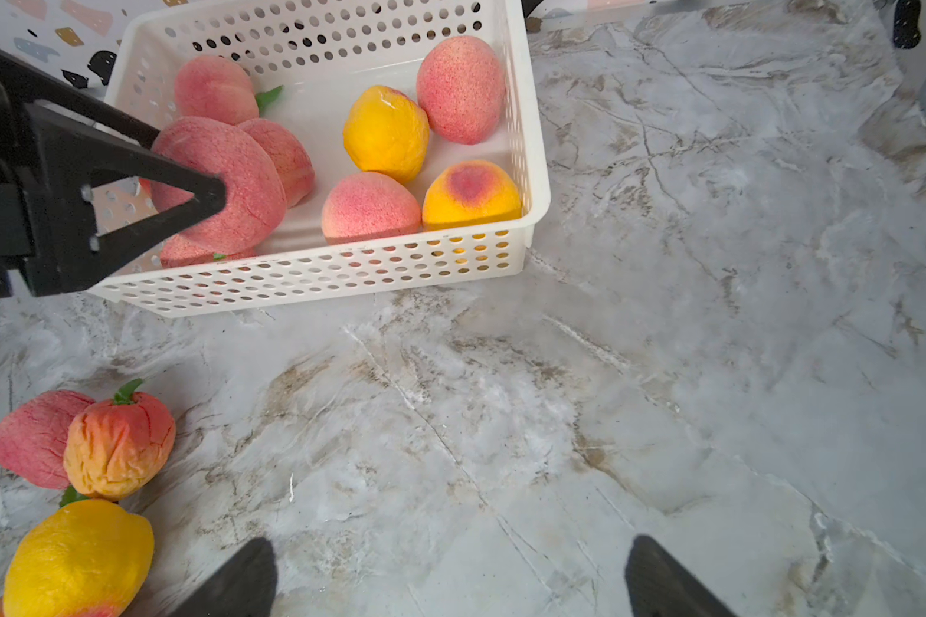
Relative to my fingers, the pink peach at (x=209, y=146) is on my left.
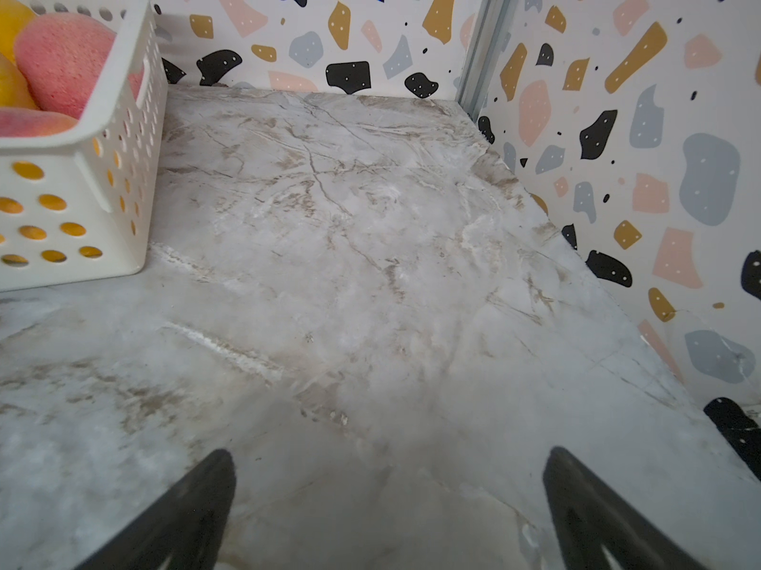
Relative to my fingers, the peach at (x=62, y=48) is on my left.
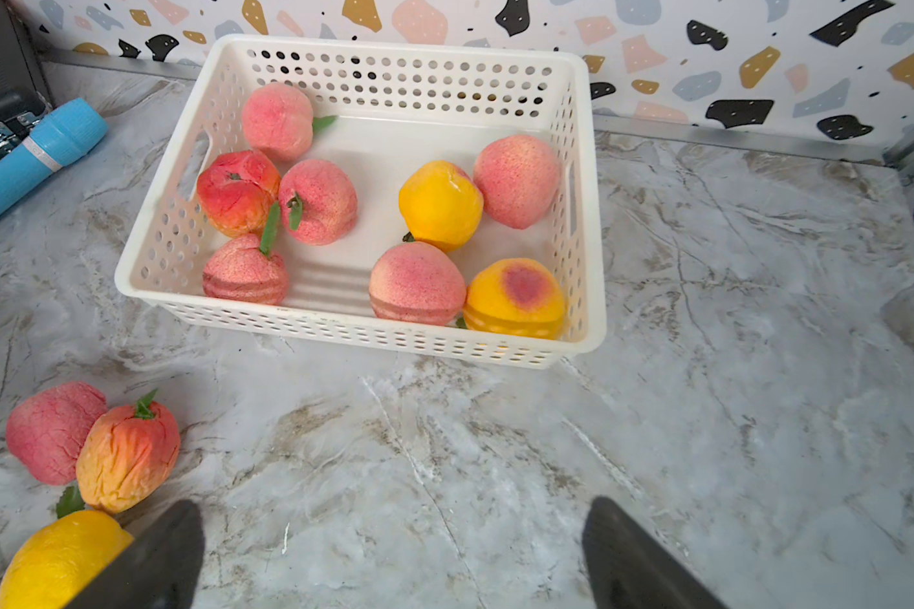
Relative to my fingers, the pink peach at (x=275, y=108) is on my left.
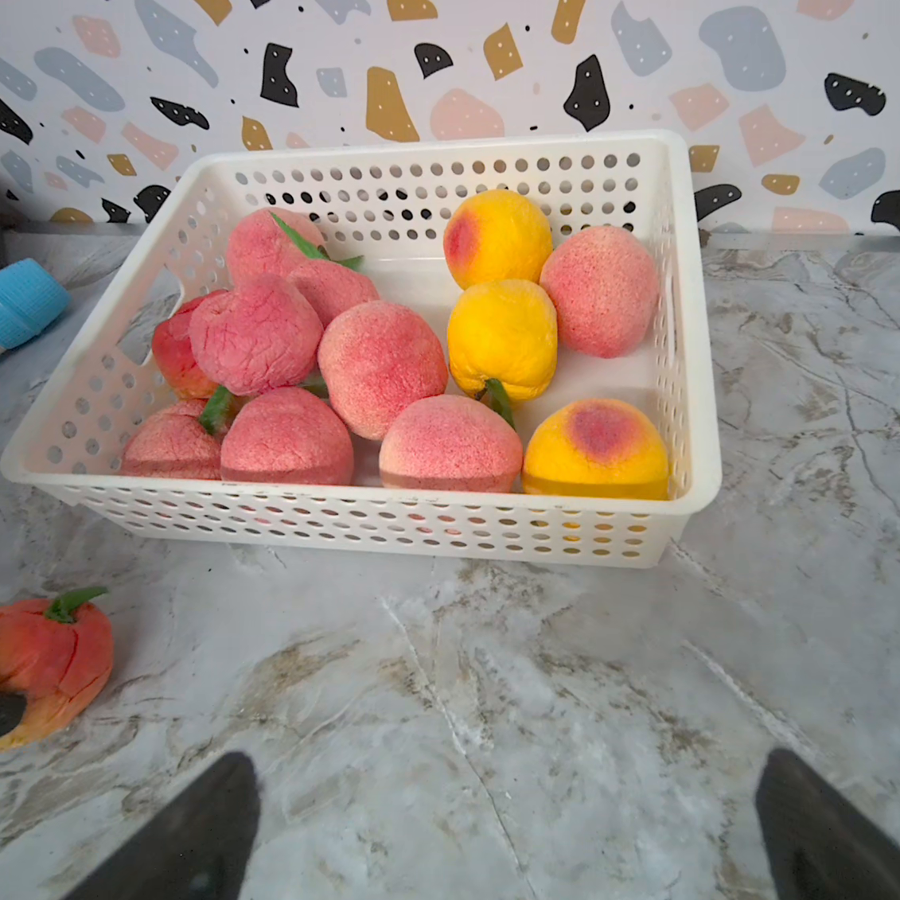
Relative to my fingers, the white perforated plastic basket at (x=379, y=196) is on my left.
